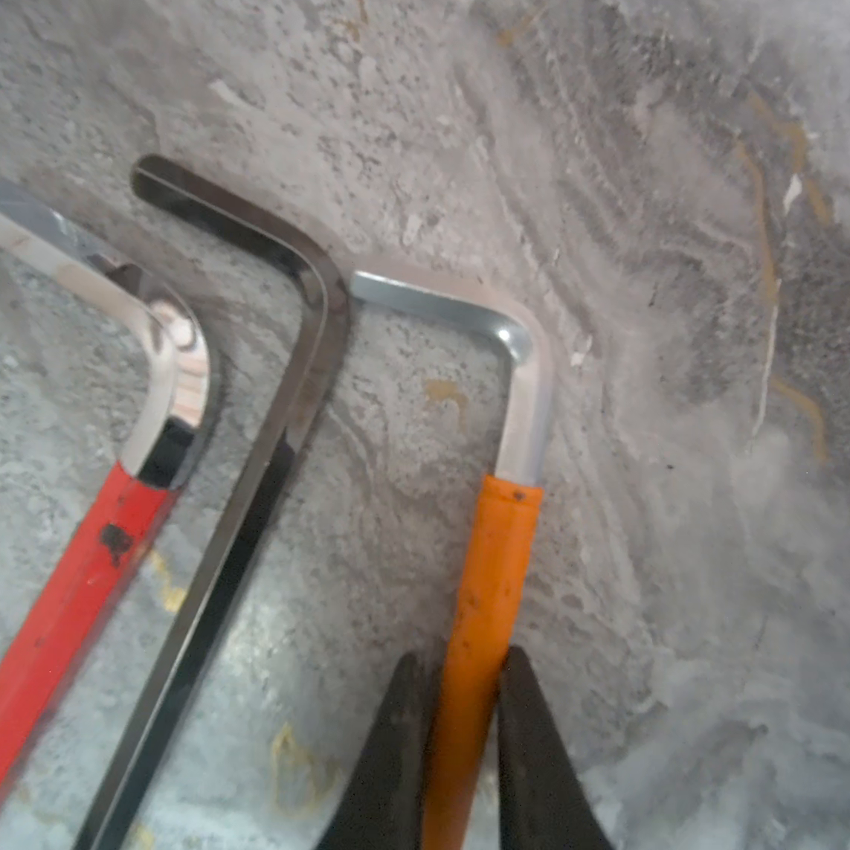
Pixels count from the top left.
Relative to the orange-sleeved hex key at pixel (490, 575), is the red-sleeved hex key at pixel (66, 614) on the left or the right in the image? Answer: left
Left or right: which way does the dark hex key at pixel (235, 514) travel to reach the red-sleeved hex key at pixel (66, 614) in this shot? Answer: left
